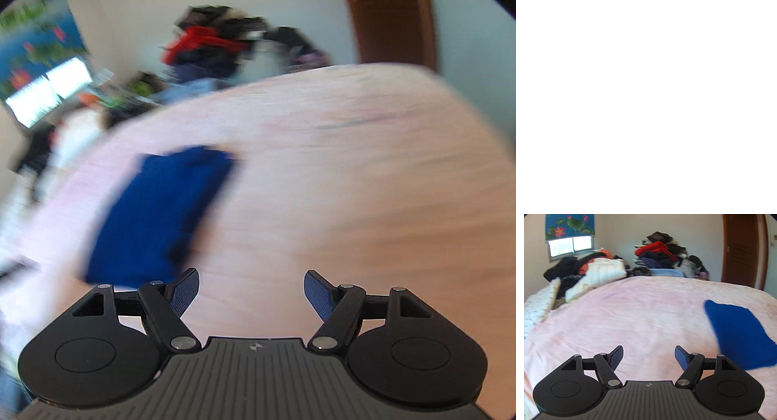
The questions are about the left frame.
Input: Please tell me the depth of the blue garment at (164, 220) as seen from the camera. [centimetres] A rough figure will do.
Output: Around 30 cm.
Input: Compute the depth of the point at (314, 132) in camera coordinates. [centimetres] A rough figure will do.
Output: It's roughly 40 cm from the lens.
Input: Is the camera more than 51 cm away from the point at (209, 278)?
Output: No
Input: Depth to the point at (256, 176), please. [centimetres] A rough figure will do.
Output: About 36 cm.
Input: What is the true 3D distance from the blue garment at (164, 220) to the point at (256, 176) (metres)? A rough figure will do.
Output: I get 0.15 m.
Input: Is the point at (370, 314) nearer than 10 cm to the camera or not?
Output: Yes
